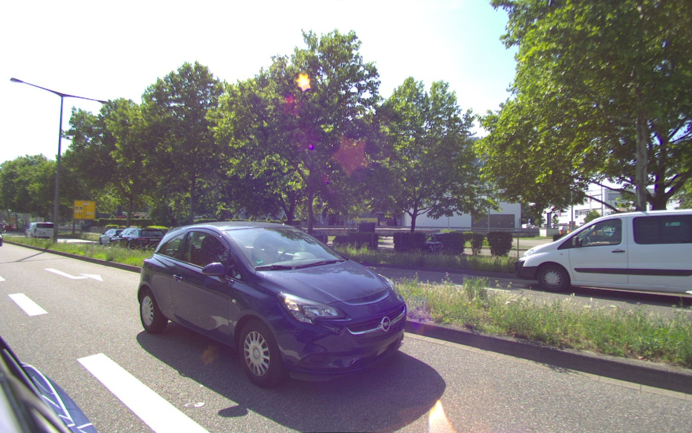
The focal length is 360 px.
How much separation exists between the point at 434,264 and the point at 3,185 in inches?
3723

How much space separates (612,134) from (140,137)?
28.9m

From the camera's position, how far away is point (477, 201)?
85.4 feet

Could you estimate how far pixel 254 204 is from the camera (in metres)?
34.2

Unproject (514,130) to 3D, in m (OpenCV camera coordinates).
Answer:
(6.65, -3.13, 13.74)

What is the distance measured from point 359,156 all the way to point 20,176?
75747 millimetres

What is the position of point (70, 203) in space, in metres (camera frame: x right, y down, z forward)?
(-40.84, -1.71, 54.39)

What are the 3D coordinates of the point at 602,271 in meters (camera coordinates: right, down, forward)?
(5.81, 1.22, 7.97)

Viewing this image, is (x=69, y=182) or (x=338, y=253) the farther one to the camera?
(x=69, y=182)

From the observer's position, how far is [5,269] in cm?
1294

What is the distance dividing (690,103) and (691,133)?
31.1ft

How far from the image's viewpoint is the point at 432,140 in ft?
84.7

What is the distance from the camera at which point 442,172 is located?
25.5m

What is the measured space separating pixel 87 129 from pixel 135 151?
13.6 meters

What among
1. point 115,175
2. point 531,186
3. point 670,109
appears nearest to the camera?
point 670,109

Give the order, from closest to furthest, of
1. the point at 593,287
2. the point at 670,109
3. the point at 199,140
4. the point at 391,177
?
the point at 593,287 → the point at 670,109 → the point at 391,177 → the point at 199,140

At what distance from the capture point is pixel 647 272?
7451mm

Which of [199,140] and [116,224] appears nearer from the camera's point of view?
[199,140]

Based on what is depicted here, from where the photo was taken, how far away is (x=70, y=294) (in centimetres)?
787

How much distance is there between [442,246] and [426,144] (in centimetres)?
862

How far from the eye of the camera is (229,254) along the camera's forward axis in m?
5.48

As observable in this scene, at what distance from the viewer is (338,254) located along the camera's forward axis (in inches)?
178
